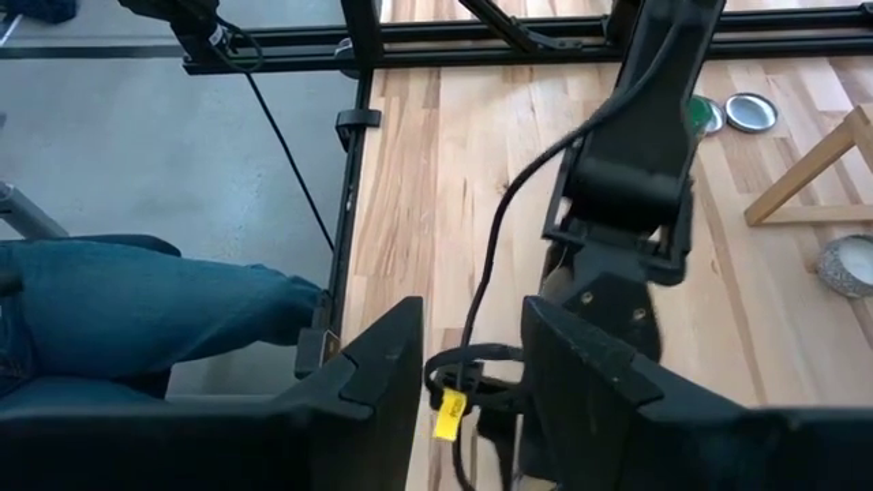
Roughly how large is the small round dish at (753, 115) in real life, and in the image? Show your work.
True span ~ 6.3 cm
Edges: (724, 113), (776, 113)
Apparent span = 776 - 724 = 52 px
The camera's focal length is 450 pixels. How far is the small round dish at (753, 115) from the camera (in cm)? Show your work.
Depth = focal length * true span / apparent span = 450 * 6.3 / 52 = 54.5 cm
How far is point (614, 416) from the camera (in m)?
0.066
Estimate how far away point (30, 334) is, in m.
0.517
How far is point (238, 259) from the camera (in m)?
1.339
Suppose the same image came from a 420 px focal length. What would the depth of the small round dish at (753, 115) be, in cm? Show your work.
Depth = focal length * true span / apparent span = 420 * 6.3 / 52 = 50.9 cm
